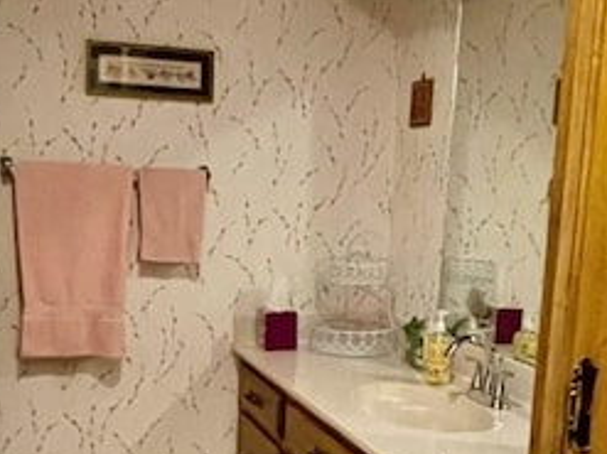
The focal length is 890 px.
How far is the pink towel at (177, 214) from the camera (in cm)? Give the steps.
Edge pixels: (172, 167), (172, 273)
Real size ~ 34.5 cm
Size in pixels = 273 - 167 = 106 px
Distance = focal length * real size / size in pixels = 890 * 34.5 / 106 = 289.7 cm
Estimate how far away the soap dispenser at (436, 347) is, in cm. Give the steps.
Edge pixels: (439, 310), (433, 385)
Real size ~ 21.9 cm
Size in pixels = sqrt((439 - 433)**2 + (385 - 310)**2) = 75 px
Distance = focal length * real size / size in pixels = 890 * 21.9 / 75 = 259.9 cm
